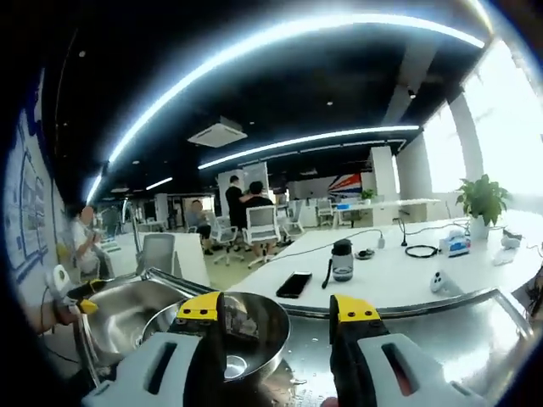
Q1. In this picture, how far from the camera is the spot at (314, 63)?
A1. 1.70 m.

Q2. What's the camera's distance to the phone? It may not be in the frame, in which case answer "None".
A2. 0.55 m.

Q3. depth from camera for the white table at (399, 272)
It may not be in the frame, in which case answer "None".
A3. 0.49 m.

Q4. What's the camera's distance to the spot at (378, 170)?
A4. 4.32 m.

